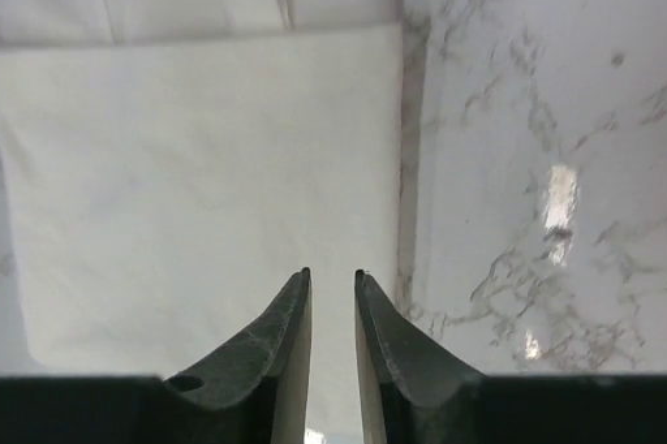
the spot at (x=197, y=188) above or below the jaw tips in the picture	Above.
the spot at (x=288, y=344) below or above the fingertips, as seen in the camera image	Below.
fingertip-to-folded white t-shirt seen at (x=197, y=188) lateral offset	Left 3.1 in.
